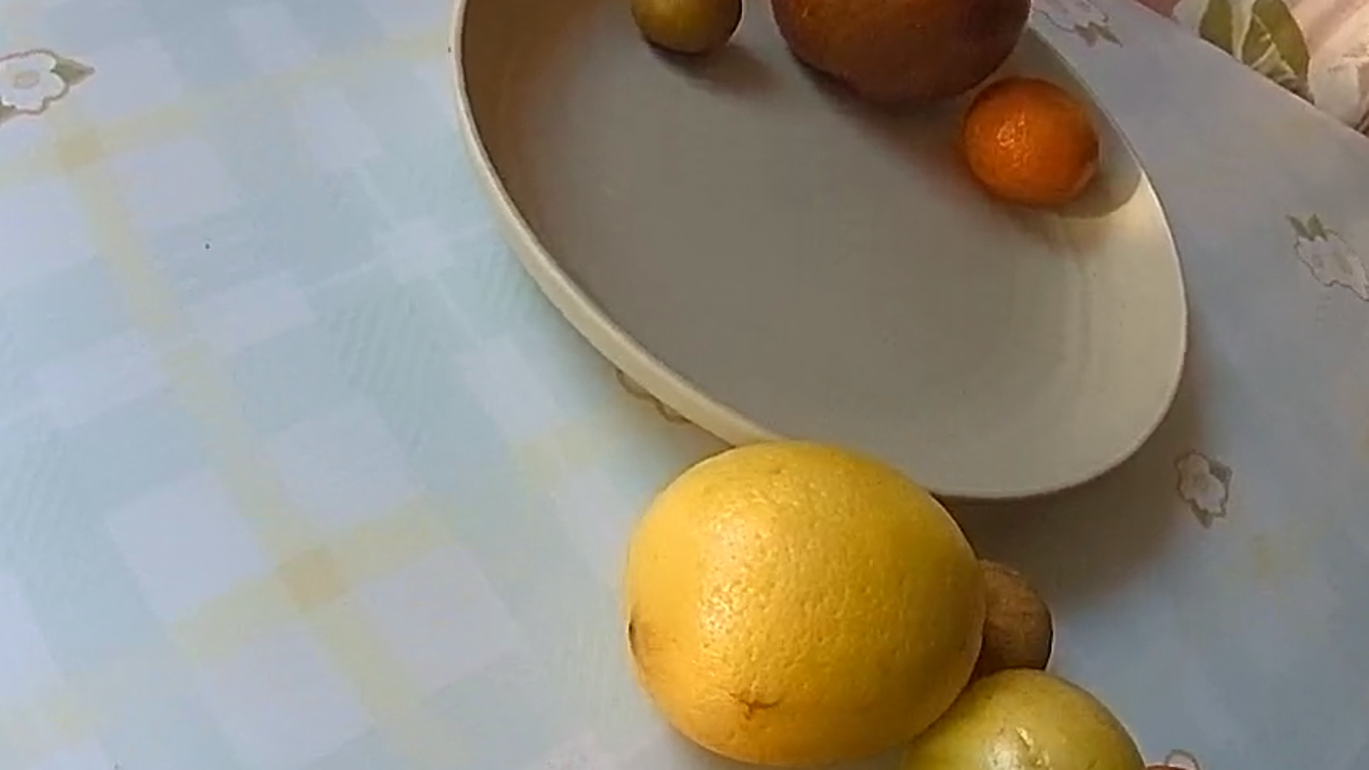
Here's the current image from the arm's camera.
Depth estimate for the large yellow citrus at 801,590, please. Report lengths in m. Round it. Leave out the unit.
0.18
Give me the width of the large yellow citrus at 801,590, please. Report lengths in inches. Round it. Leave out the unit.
2
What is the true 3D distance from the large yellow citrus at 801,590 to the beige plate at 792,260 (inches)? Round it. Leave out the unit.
5
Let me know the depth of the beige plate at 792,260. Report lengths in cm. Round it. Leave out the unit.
27
